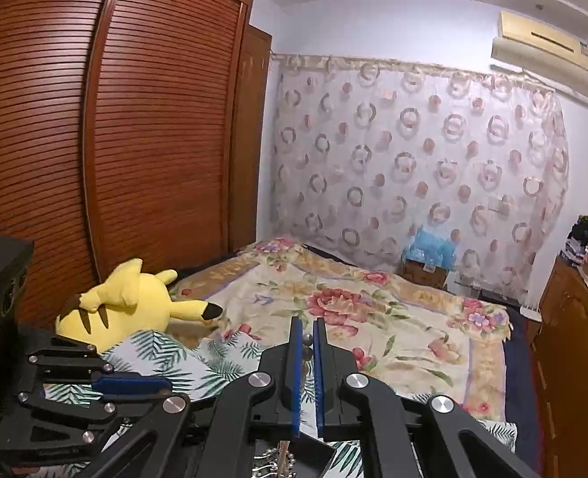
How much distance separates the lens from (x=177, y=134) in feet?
3.33

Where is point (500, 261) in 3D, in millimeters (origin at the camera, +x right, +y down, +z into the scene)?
(1441, 130, 1514)

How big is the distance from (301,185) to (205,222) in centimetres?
112.4

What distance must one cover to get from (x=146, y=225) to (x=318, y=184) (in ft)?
4.78

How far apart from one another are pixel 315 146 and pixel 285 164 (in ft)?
1.04

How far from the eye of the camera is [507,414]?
0.51 m

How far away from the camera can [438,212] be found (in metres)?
1.74

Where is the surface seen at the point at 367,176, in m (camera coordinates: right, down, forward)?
(0.536, -0.467, 1.941)

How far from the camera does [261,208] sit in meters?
2.53

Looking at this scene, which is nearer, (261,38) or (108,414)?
(108,414)

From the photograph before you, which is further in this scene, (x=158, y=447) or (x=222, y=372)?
(x=222, y=372)

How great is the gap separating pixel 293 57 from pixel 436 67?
1168 mm

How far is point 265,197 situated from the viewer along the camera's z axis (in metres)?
2.46

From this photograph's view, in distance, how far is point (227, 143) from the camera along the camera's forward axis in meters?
1.27

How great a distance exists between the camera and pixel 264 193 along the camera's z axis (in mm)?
2462

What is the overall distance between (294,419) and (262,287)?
1.13 meters

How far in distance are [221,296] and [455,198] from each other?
1.62 metres

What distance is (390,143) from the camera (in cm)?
178.9

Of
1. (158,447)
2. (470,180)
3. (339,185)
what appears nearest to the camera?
(158,447)

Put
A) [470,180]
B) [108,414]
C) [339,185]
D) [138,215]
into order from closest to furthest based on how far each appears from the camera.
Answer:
[108,414] → [138,215] → [470,180] → [339,185]

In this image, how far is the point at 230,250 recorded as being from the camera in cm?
150.9

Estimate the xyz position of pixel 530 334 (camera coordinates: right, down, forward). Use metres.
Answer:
(1.694, 0.653, 1.312)

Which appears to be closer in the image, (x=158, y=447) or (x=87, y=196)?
(x=158, y=447)
